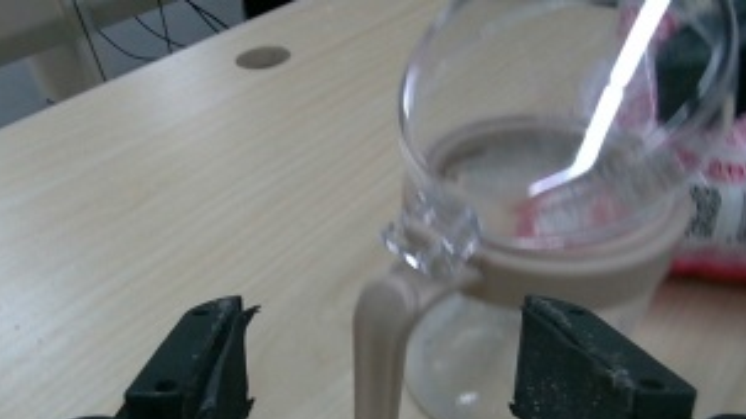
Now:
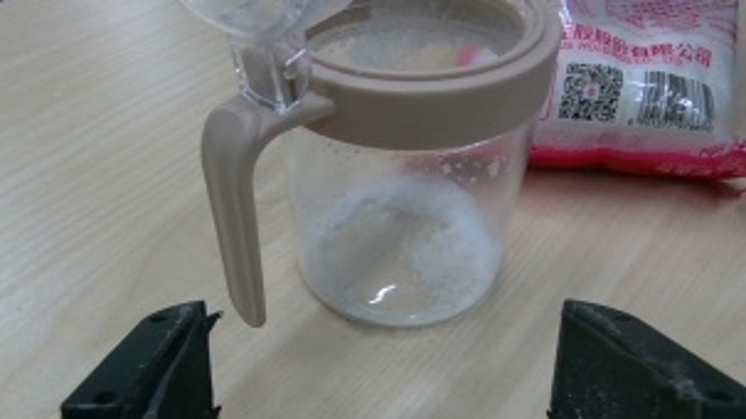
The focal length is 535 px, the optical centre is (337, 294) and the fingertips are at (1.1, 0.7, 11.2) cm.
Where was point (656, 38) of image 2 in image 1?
out of view
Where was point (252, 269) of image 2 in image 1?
[391, 408]
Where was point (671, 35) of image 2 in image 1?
out of view
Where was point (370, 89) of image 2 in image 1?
[518, 267]
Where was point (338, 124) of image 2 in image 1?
[485, 290]
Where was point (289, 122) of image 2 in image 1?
[444, 292]
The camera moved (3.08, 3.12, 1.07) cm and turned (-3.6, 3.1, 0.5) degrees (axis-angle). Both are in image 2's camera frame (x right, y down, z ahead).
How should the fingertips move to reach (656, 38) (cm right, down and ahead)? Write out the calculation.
Match in image 1: out of view, so can't triangulate
Depth ≈ 21.9 cm
Right of the camera ≈ 13.2 cm
Down from the camera ≈ -10.6 cm
From the fingertips = (right, down, depth) - fingertips = (13.2, -10.6, 21.9) - (1.1, 0.7, 11.2) = (12.1, -11.3, 10.7) cm
Would closing now pinch that exact spot? no
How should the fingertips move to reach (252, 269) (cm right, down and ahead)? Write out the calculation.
Match in image 1: (391, 408)
Lens distortion: small
With the camera's turn undone = (391, 408) rotated by (3.6, -3.1, -0.5) degrees = (362, 373)
Disparity in x = 362 - 252 = 110 px
Pixels from centre = 362 - 337 = 25 px
Depth = (focal length × move right - pixels from centre × move ahead) / disparity = (535 × 3.08 - 25 × 1.07) / 110 = (1647.8 - 26.75) / 110 = 1621.05 / 110 = 14.7 cm
Right of the camera = (x - centre x) × depth / focal length = (252 - 337) × 14.7 / 535 = -2.3 cm
Down from the camera = (y - centre y) × depth / focal length = (269 - 294) × 14.7 / 535 = -0.7 cm
From the fingertips = (right, down, depth) - fingertips = (-2.3, -0.7, 14.7) - (1.1, 0.7, 11.2) = (-3.4, -1.4, 3.5) cm
Would closing now pinch that exact spot? no
